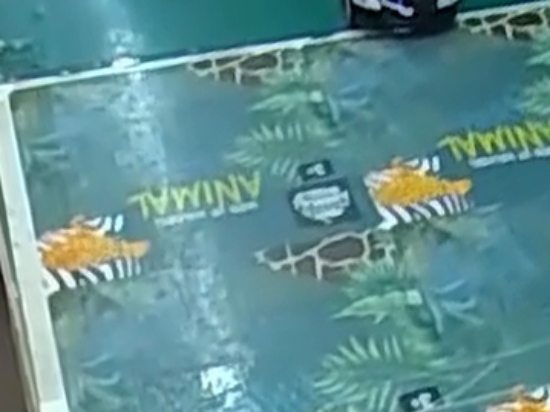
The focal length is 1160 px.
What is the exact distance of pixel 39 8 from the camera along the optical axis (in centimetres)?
64.0

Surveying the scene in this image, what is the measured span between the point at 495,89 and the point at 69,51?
216 millimetres

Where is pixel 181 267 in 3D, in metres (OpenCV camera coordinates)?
(-0.038, 0.026, 0.485)

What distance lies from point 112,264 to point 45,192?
0.059 metres

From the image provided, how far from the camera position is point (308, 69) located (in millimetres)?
583

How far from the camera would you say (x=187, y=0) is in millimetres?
746

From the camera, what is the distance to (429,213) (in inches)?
19.76

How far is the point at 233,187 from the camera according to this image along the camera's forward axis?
1.697 feet

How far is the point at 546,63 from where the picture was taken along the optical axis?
58.5 cm

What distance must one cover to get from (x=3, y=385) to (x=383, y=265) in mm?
1011

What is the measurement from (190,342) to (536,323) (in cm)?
13.6

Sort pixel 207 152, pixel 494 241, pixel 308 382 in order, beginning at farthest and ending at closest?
pixel 207 152 → pixel 494 241 → pixel 308 382

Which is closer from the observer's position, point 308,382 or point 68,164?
point 308,382

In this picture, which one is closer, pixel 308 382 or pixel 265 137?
pixel 308 382

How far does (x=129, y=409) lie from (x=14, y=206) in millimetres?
131

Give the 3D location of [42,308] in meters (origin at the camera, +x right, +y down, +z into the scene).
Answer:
(-0.093, 0.041, 0.471)

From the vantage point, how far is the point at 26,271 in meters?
0.488

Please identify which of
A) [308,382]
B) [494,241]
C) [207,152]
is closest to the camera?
[308,382]

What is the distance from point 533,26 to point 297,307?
229mm

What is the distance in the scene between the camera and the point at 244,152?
0.535 metres

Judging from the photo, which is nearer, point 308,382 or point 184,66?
point 308,382

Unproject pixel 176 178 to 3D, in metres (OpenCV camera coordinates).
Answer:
(-0.043, -0.012, 0.527)

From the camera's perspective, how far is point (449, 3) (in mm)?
601
